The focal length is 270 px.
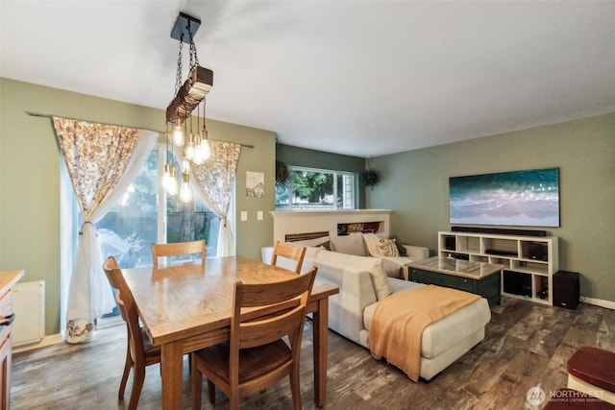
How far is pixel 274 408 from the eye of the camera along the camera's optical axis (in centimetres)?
172

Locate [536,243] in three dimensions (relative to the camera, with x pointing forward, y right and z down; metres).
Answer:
(3.69, 3.08, 0.52)

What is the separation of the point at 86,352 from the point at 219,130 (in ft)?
8.59

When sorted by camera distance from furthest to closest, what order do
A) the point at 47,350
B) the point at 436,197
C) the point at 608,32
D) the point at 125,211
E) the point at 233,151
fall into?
the point at 436,197 > the point at 233,151 > the point at 125,211 > the point at 47,350 > the point at 608,32

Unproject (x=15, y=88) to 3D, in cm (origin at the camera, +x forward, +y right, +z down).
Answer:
(238, -253, -101)

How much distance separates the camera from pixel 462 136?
4336 millimetres

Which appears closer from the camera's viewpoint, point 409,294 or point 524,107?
point 409,294

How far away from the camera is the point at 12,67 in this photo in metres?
2.18

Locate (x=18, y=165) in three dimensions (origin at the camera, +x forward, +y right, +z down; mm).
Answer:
(2404, -2530, -345)

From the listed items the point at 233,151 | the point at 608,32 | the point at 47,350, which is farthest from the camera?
the point at 233,151

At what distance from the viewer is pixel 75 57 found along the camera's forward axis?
2.03m

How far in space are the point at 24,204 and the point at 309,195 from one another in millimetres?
3770

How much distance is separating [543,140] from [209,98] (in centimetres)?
435

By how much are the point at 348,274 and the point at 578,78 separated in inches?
104

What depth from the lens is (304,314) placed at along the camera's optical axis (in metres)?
1.47

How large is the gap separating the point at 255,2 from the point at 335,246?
3282 millimetres

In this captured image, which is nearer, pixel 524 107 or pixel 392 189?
pixel 524 107

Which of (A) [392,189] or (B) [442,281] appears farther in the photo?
(A) [392,189]

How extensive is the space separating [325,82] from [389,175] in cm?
354

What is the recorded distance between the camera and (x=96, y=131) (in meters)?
2.69

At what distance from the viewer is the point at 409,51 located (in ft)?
6.48

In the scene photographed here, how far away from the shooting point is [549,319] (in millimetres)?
3061

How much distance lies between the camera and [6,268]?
2338mm
